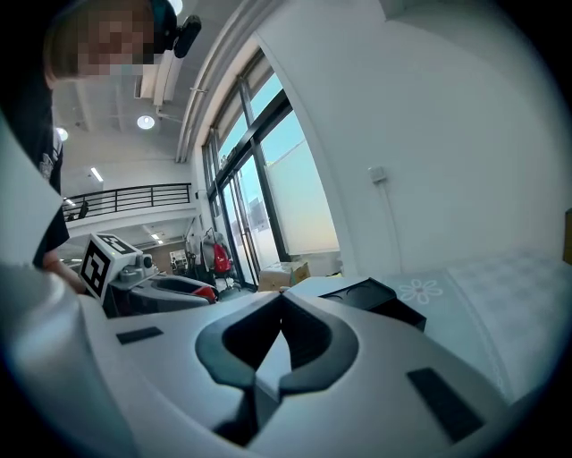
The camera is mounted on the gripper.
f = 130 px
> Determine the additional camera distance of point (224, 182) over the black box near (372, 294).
Looks like 2.34 m.
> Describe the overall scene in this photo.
A fisheye view looks past dark gripper jaws into a bright, high-ceilinged room with white walls, tall windows and a railed upper level. A person in dark clothing leans in at the left near a device with black-and-white square markers. An open black box and pale patterned bedding are at the right, with a cardboard box and red items further back.
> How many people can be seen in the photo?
One person
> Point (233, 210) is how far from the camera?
I'd estimate 2.56 m.
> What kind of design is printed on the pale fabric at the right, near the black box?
It has a white outlined flower on it.
